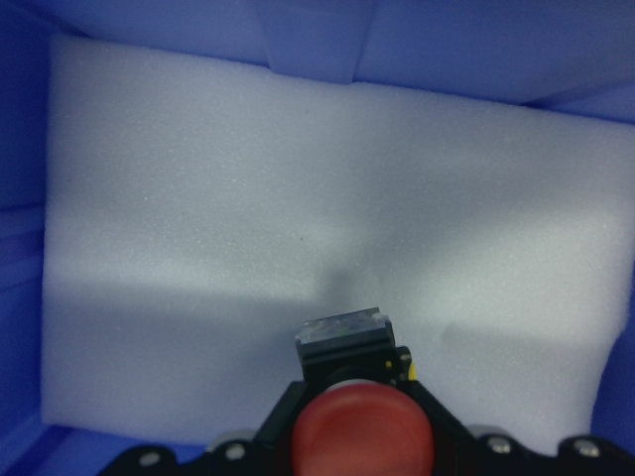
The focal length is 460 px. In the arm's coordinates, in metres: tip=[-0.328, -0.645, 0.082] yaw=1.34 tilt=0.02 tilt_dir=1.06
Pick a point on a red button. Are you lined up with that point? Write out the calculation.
Red button: at (360, 428)
Where the gripper would land: (343, 351)
Offset right in the image: about -0.001 m
Offset up in the image: about 0.014 m (measured parallel to the ground, though from here the point appears below the landing spot)
Image right, in the arm's axes = (cos(yaw), sin(yaw)) = (cos(1.34), sin(1.34)) = (0.229, 0.973)
Image up, in the arm's axes = (-sin(yaw), cos(yaw)) = (-0.973, 0.229)
Move = offset right * image right + offset up * image up = -0.001 * (0.229, 0.973) + 0.014 * (-0.973, 0.229) = (-0.014, 0.002) m
New position = tip + move = (-0.328, -0.645) + (-0.014, 0.002) = (-0.342, -0.643) m
Length of the move = sqrt((-0.014)^2 + 0.002^2) = 0.014 m
Lined up (within 0.02 m)? 0.014 < 0.02, so yes
